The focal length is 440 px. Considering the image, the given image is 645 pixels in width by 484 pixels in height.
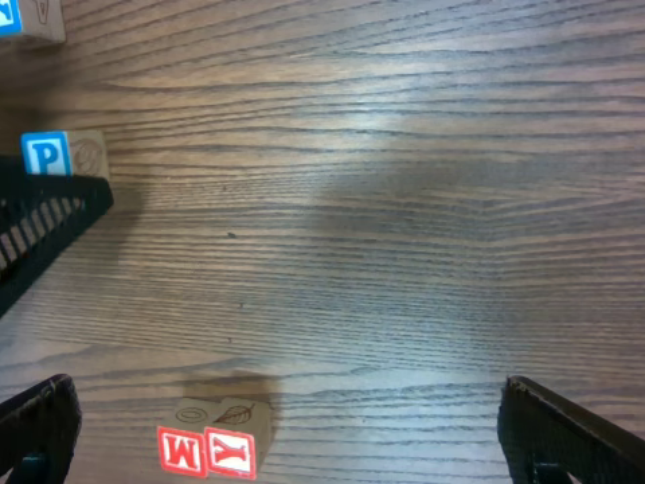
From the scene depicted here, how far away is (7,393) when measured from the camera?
0.309 m

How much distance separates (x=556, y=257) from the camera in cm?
20.9

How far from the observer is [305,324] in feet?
0.800

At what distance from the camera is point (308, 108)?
0.701 ft

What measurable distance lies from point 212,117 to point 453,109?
4.67 inches

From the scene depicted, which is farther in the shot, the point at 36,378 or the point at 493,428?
the point at 36,378

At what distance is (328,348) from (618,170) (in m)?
0.160

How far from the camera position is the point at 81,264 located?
265 millimetres

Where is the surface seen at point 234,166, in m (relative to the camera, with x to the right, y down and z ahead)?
(-0.047, -0.040, 0.229)

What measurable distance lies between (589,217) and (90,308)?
0.283 m

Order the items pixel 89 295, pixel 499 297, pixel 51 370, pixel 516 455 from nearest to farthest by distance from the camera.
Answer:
1. pixel 516 455
2. pixel 499 297
3. pixel 89 295
4. pixel 51 370

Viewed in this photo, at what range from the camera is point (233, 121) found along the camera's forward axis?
223 millimetres

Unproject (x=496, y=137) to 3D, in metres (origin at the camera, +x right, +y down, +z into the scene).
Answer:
(0.077, -0.047, 0.201)

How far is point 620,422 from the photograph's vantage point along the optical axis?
222 mm

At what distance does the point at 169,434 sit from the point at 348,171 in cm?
18.0

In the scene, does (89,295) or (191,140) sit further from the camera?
(89,295)

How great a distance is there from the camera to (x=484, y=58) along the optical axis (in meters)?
0.194

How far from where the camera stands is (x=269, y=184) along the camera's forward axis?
0.227 metres

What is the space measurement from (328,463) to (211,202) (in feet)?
0.559

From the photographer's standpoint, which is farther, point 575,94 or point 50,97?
point 50,97

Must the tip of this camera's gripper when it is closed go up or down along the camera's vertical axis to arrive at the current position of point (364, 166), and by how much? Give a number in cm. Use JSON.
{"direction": "up", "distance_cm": 7.2}

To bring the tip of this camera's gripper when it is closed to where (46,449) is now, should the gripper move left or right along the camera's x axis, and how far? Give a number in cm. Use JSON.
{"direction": "left", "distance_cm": 4.5}

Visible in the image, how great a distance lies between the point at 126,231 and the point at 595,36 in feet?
0.819

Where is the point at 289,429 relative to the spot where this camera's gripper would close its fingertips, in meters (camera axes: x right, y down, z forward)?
(-0.012, 0.079, 0.169)

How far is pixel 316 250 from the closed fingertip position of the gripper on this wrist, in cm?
14.0

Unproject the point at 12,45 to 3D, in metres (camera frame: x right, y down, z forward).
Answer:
(-0.180, -0.115, 0.237)

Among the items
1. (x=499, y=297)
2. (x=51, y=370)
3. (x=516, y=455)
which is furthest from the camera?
(x=51, y=370)
